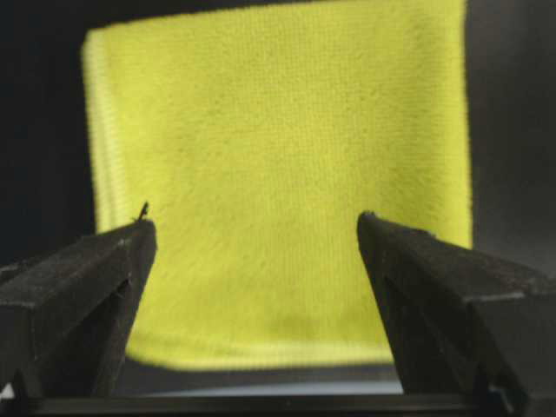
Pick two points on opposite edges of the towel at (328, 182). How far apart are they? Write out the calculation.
Physical size ≈ 16.5 cm
Opposite edges: (95, 192), (469, 177)
Size in pixels = √((469 - 95)² + (192 - 177)²) = 374 px
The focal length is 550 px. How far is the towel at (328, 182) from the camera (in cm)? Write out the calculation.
Distance = focal length × physical size / size in pixels = 550 × 16.5 / 374 = 24.3 cm
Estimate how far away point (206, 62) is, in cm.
23.4
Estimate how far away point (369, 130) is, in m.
0.232
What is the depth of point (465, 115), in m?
0.233
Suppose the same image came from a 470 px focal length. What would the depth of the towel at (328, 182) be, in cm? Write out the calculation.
Distance = focal length × physical size / size in pixels = 470 × 16.5 / 374 = 20.7 cm
